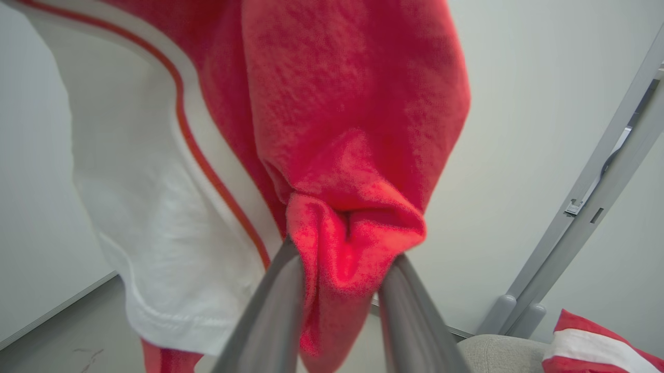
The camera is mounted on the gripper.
[request] How far is the point at <557, 142> from where the picture was taken?
Options: 463mm | 97mm | 1011mm | 212mm
[reply] 463mm
[request] How far is the point at <504, 202> from where the picture was taken?
Options: 293mm | 528mm | 950mm | 1711mm
[reply] 528mm
[request] How far is the point at <498, 93> from where the picture was taken?
Options: 258mm | 458mm | 814mm
[reply] 458mm
